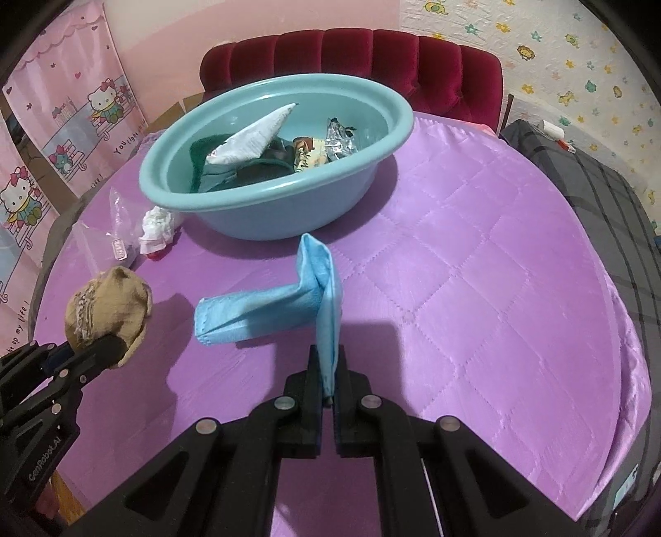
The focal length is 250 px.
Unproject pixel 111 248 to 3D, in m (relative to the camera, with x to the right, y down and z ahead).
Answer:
(-0.230, -0.040, 0.199)

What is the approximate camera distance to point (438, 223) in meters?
0.224

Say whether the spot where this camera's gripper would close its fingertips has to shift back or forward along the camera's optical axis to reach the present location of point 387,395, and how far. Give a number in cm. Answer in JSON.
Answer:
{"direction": "forward", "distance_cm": 3.1}

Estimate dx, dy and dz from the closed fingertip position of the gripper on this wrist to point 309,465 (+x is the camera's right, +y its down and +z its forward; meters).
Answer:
(-0.013, 0.087, 0.014)

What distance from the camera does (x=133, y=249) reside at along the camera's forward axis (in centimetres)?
21.5

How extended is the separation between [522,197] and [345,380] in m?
0.311

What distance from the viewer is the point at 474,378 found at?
15.5 cm

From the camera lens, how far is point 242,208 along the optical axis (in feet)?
0.517

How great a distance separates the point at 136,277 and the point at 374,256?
7.37 inches

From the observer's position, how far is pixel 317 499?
12.9 centimetres

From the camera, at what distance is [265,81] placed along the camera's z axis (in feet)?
0.835

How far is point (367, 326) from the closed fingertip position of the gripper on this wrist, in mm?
65

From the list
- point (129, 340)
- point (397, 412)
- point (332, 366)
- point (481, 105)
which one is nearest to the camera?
point (397, 412)

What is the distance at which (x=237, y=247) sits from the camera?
0.235 m

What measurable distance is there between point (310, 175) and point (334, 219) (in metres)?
0.089

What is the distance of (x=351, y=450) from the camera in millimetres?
66

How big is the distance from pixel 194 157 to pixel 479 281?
0.299 m

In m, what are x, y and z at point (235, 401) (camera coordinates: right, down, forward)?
(-0.068, 0.087, 0.169)

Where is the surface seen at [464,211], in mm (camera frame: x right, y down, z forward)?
(144, -77, 228)

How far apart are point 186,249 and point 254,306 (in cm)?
17.8

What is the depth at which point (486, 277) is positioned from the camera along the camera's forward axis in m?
0.192

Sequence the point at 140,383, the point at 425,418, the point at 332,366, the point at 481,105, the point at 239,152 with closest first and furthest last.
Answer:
the point at 332,366
the point at 425,418
the point at 140,383
the point at 239,152
the point at 481,105

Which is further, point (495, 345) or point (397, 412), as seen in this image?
point (495, 345)

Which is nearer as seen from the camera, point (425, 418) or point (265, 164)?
point (425, 418)

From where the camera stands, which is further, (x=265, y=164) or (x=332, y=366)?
(x=265, y=164)

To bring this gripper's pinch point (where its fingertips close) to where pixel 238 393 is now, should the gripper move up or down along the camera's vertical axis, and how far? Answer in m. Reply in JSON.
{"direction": "down", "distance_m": 0.045}

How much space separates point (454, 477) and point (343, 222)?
8.72 inches
